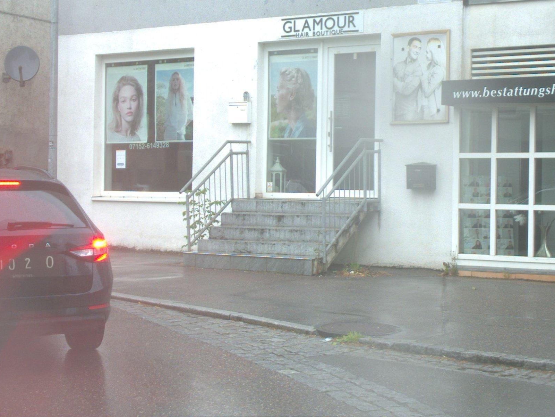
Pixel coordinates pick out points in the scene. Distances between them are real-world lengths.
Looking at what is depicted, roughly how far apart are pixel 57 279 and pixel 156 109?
11307mm

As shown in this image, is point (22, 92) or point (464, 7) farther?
point (22, 92)

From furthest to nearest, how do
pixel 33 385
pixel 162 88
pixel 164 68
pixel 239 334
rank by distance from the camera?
pixel 162 88 → pixel 164 68 → pixel 239 334 → pixel 33 385

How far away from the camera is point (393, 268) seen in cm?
1681

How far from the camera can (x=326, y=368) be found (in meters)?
9.15

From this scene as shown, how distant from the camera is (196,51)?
62.4 feet

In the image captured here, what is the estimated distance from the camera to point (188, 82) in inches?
759

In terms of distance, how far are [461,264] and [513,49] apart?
2.93 meters

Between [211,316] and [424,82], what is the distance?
6.03 m

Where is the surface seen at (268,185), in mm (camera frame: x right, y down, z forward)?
(-136, -353, 18152)

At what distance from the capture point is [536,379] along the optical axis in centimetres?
907

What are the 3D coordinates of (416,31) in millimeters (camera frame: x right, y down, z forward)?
(1934, -2442, 16572)

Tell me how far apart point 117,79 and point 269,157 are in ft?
11.7

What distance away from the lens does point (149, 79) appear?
1969 cm

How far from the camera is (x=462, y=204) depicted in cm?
1592

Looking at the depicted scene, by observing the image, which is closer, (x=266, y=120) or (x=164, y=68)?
(x=266, y=120)

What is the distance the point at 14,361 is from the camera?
8.39 metres

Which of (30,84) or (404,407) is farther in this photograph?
(30,84)

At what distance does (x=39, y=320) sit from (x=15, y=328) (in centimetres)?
18

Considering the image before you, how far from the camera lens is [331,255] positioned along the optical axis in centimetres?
1570

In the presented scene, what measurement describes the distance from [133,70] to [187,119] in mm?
1526

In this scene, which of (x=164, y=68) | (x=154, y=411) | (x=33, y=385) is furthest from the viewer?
(x=164, y=68)

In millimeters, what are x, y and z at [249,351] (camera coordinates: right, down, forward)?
(-232, 1178, 9897)
